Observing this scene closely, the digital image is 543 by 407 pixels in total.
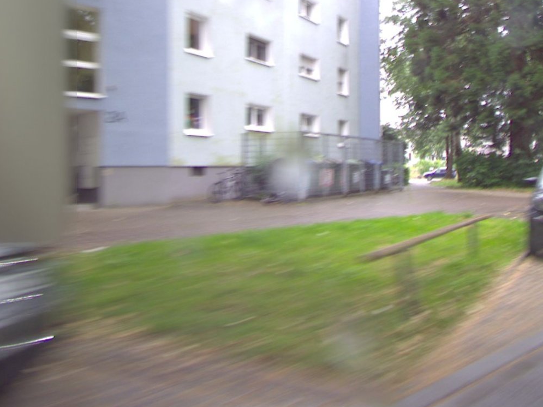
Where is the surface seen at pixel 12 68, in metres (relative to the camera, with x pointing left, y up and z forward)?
(6.80, 3.42, 14.03)

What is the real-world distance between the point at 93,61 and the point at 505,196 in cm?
1583

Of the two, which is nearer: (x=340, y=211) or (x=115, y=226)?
(x=115, y=226)

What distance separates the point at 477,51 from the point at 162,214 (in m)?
19.0

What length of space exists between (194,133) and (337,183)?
580 centimetres

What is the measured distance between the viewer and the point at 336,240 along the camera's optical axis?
29.2ft

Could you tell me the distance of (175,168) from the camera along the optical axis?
59.1ft

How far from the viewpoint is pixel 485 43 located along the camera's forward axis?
24859 millimetres

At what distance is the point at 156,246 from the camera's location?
8.48 meters

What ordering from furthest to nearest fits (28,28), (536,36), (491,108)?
(491,108), (536,36), (28,28)

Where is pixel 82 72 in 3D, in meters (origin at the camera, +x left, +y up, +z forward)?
(5.64, 3.75, 15.88)

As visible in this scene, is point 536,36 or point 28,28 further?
point 536,36

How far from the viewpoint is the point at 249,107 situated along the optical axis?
73.9 feet

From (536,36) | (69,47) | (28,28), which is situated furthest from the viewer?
(536,36)

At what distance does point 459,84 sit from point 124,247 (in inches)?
866

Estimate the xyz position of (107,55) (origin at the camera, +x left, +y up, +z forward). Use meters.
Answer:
(4.53, 3.92, 14.72)

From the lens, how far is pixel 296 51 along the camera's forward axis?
24.7 m

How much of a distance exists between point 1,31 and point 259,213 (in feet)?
26.6

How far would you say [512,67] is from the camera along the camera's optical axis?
24.4 metres

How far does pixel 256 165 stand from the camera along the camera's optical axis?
19.1 meters

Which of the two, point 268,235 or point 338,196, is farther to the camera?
point 338,196

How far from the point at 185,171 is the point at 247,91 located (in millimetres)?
4803

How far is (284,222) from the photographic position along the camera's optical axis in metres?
12.0
